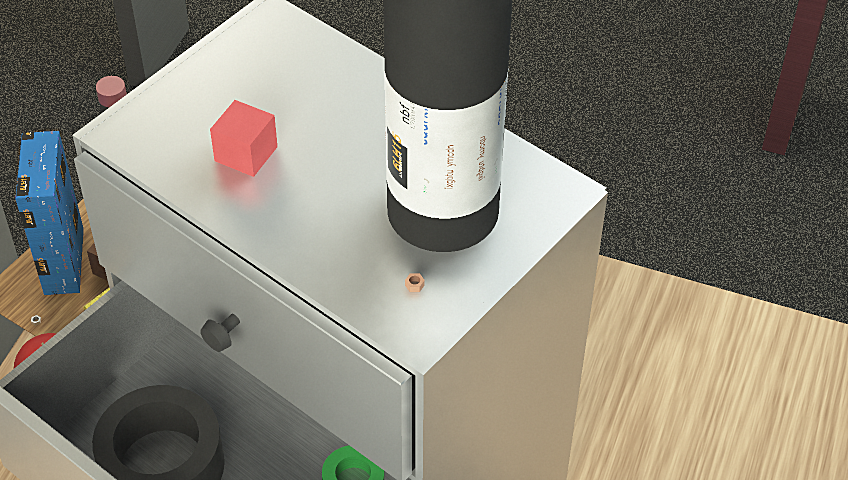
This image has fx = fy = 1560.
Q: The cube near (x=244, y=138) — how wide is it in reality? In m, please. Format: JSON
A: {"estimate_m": 0.05}
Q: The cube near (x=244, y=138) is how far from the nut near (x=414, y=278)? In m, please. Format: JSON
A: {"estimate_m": 0.18}
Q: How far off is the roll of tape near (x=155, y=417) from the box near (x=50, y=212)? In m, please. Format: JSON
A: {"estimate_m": 0.32}
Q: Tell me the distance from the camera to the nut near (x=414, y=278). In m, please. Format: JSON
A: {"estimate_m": 1.18}
